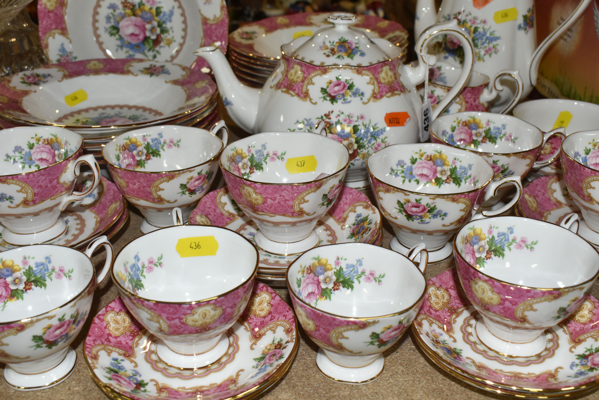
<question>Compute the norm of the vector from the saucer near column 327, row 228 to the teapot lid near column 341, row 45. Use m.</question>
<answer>0.149 m</answer>
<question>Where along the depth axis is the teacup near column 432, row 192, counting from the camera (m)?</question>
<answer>0.656 m</answer>
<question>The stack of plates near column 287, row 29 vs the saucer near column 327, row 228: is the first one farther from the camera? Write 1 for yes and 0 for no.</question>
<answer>1</answer>
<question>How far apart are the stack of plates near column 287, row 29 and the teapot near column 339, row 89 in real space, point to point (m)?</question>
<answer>0.278 m</answer>
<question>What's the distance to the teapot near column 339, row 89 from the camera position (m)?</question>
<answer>0.645 m</answer>
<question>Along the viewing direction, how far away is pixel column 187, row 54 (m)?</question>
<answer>0.843 m</answer>
